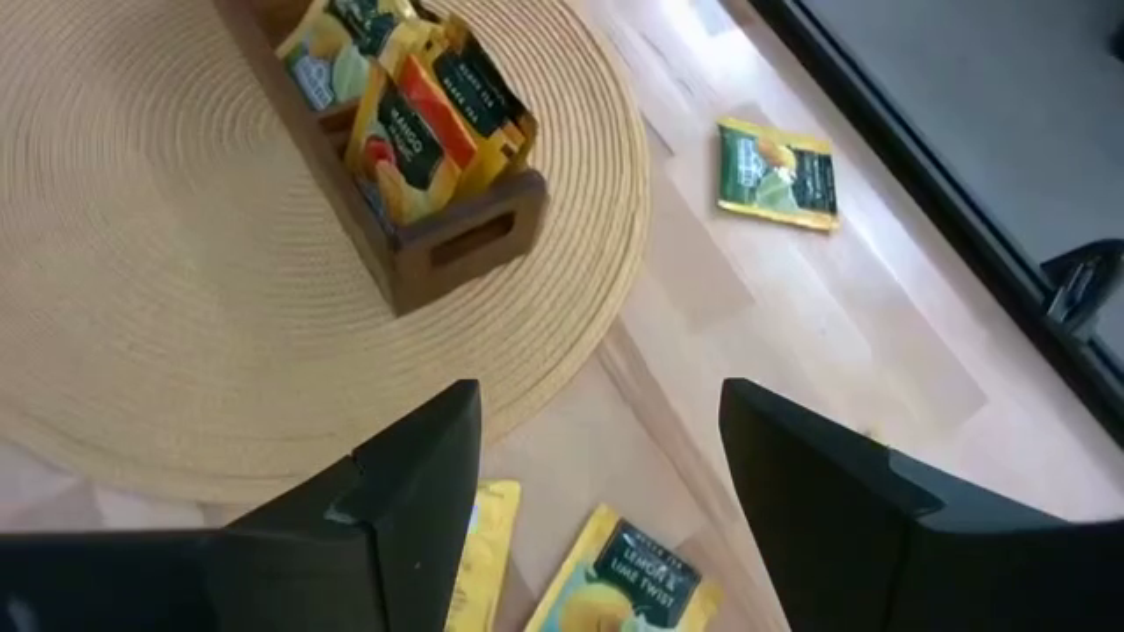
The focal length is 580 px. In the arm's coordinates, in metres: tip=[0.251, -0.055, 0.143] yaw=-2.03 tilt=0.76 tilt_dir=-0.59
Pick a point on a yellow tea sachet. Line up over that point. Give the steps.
Yellow tea sachet: pixel (626, 588)
Going straight down, the gripper lands at: (540, 492)
Gap right in the image ≈ 0.037 m
Gap up in the image ≈ -0.040 m
Image right, in the arm's axes = (cos(yaw), sin(yaw)) = (cos(-2.03), sin(-2.03)) = (-0.443, -0.896)
Image up, in the arm's axes = (-sin(yaw), cos(yaw)) = (0.896, -0.443)
Move = gap right × image right + gap up × image up = 0.037 × (-0.443, -0.896) + (-0.040) × (0.896, -0.443) = (-0.052, -0.015) m
Target = tip + move = (0.251, -0.055) + (-0.052, -0.015) = (0.199, -0.070) m
Length of the move = √((-0.052)² + (-0.015)²) = 0.054 m
Lined up before moving (within 0.02 m)? 0.054 ≥ 0.02, so no
